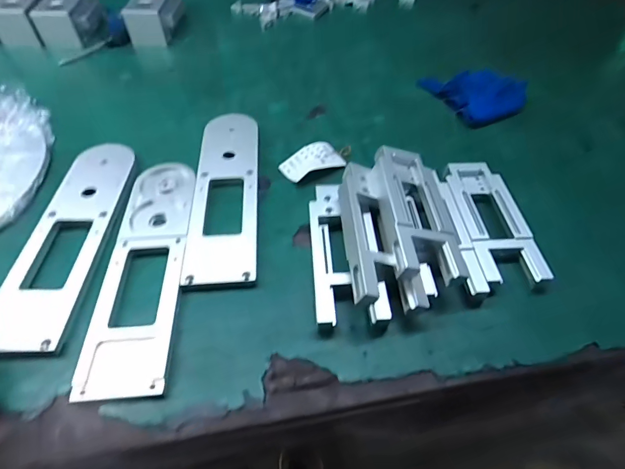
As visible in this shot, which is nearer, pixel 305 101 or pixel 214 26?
pixel 305 101

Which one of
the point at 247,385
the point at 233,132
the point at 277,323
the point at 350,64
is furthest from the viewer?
the point at 350,64

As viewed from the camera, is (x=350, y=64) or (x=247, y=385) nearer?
(x=247, y=385)

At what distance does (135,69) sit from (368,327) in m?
0.62

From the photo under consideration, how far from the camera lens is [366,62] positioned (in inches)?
27.35

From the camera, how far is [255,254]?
0.43 m

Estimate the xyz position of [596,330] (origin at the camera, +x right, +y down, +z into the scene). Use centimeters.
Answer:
(58.8, 19.9, 79.4)

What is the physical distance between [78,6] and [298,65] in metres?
0.41

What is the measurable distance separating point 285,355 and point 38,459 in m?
0.21

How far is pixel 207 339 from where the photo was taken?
378 mm

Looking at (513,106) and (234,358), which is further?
(513,106)

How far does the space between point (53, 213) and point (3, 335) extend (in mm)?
157

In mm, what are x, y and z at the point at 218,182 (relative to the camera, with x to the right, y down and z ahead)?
(-123, -68, 502)

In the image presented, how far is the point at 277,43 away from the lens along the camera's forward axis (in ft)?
2.42

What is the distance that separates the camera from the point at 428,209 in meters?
0.43

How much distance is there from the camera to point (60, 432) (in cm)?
32.5

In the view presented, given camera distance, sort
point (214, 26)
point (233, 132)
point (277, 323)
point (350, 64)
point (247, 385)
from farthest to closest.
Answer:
point (214, 26), point (350, 64), point (233, 132), point (277, 323), point (247, 385)

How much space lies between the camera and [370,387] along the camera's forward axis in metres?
0.36

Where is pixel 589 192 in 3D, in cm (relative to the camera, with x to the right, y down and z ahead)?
(47.1, -7.1, 65.2)

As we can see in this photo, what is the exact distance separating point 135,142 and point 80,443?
0.40 m

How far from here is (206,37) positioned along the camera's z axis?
75.2 centimetres

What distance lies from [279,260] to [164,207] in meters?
0.16

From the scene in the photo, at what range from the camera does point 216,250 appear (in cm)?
43.6
